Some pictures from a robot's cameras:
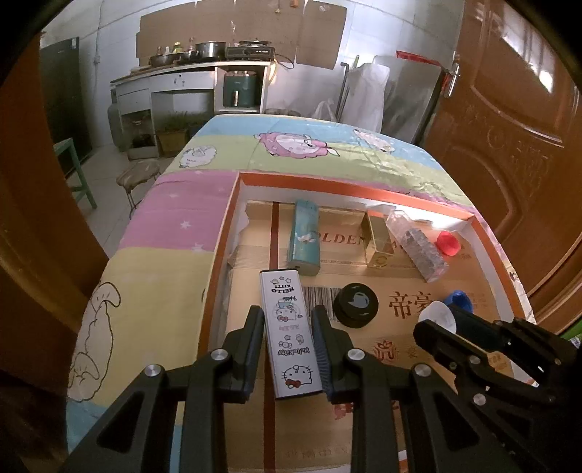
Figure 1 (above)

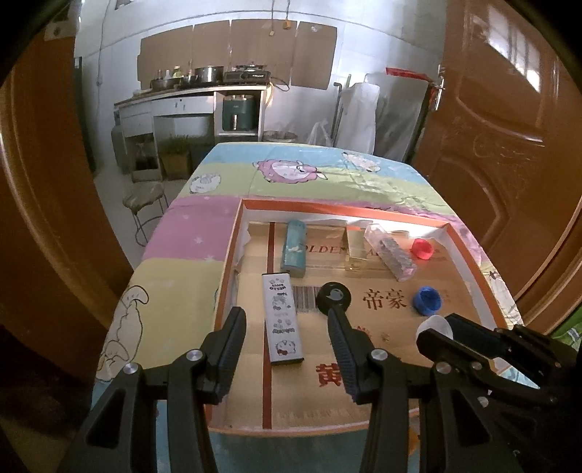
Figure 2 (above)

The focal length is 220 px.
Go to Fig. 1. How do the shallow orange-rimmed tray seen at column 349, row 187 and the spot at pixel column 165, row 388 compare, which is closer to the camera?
The spot at pixel column 165, row 388
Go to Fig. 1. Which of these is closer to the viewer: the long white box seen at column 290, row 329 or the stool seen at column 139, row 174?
The long white box
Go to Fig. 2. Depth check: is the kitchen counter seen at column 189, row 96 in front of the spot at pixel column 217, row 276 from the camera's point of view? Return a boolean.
False
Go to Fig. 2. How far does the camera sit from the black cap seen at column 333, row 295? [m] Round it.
Approximately 0.19 m
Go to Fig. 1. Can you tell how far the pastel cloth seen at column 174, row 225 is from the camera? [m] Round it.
Approximately 0.18 m
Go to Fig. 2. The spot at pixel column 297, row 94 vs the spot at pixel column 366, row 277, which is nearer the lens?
The spot at pixel column 366, row 277
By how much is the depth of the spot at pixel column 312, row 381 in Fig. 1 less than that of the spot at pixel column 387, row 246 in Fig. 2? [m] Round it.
0.13 m
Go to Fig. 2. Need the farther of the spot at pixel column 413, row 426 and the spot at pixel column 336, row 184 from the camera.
The spot at pixel column 336, row 184
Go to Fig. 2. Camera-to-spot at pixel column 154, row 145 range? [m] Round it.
Approximately 1.40 m
